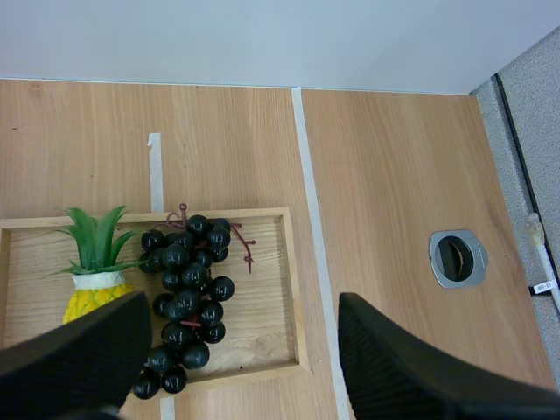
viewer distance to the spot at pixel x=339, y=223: 383mm
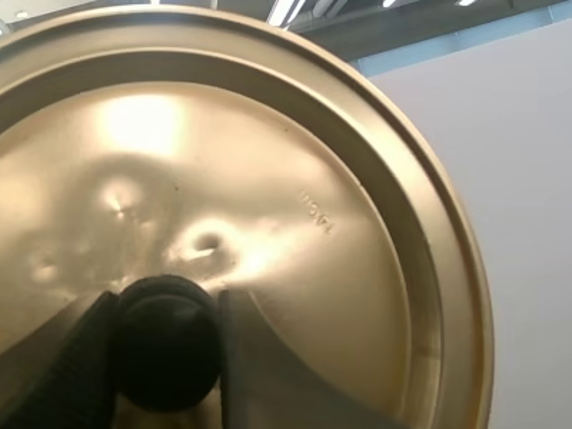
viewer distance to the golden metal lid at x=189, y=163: 148mm
